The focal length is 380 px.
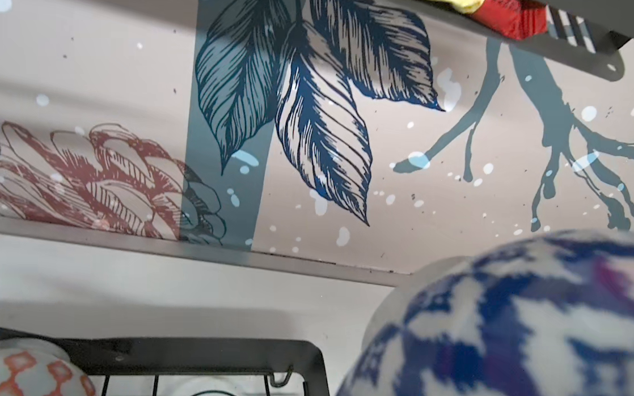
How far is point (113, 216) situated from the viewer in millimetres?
443

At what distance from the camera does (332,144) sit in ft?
1.37

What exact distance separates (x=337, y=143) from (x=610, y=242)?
362mm

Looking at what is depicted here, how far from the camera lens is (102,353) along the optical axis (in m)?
0.28

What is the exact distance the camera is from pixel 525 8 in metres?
0.19

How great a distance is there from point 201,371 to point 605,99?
1.553ft

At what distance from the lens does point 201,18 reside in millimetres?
332

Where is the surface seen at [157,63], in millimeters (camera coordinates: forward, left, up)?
(350, 143, 112)

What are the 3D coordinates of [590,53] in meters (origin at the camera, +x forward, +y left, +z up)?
(0.217, -0.157, 0.077)

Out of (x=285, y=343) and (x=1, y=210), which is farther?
(x=1, y=210)

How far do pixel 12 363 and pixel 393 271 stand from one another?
42.8 centimetres

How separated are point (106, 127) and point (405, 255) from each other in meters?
0.39

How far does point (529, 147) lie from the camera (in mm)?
435

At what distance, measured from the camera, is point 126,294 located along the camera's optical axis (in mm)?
381

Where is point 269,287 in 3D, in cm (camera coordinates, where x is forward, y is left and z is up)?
(43.5, 5.3, -9.6)

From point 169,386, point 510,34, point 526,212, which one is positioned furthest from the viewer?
point 526,212

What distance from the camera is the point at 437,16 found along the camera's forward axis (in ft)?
0.62

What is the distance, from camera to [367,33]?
0.35m

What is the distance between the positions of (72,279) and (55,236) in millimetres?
69

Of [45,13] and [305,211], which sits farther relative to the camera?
[305,211]

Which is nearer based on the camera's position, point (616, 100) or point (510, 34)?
point (510, 34)

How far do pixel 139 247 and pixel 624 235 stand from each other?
0.46 meters

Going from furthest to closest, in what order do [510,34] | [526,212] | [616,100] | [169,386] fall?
[526,212]
[616,100]
[169,386]
[510,34]
